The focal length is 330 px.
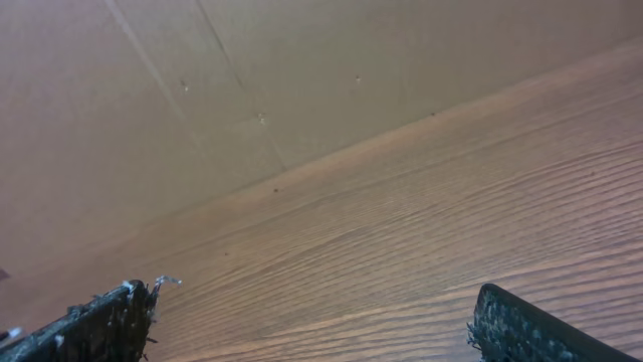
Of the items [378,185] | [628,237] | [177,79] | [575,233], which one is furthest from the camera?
[177,79]

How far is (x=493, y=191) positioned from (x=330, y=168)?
286 millimetres

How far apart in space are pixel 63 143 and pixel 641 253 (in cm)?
87.5

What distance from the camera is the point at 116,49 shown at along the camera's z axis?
0.569 meters

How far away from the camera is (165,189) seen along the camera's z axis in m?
0.697

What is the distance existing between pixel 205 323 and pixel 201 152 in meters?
0.368

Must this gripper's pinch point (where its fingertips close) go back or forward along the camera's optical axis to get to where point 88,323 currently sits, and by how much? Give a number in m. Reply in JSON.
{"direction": "back", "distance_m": 0.025}

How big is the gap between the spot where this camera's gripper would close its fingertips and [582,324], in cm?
22.4

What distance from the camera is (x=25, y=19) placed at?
0.552m

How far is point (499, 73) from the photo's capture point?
1.816ft

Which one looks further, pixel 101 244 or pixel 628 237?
pixel 101 244

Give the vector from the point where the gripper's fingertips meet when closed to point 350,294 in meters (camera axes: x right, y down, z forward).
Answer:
(0.032, 0.079, 0.228)

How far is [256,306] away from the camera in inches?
14.44

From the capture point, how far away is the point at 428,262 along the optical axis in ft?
1.032

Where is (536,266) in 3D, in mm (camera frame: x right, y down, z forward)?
(178, 71, 264)

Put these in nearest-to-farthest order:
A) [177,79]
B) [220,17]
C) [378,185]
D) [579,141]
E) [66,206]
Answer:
[579,141] < [378,185] < [220,17] < [177,79] < [66,206]

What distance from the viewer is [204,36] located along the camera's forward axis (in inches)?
21.77

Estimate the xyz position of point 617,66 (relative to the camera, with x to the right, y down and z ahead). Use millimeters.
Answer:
(426, -160, 461)

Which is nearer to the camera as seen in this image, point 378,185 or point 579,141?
point 579,141

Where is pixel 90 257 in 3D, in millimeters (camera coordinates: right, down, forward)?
(-509, 175, 722)

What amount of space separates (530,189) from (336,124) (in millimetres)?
351

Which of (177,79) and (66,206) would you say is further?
(66,206)

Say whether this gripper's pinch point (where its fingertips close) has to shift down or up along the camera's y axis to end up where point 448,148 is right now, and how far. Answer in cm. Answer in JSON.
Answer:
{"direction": "up", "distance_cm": 8.0}

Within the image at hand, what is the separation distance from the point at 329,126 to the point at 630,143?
41.7 centimetres

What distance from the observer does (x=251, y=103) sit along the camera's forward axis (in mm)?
602

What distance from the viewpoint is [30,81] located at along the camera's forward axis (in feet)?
1.975

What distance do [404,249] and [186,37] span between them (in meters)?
0.496
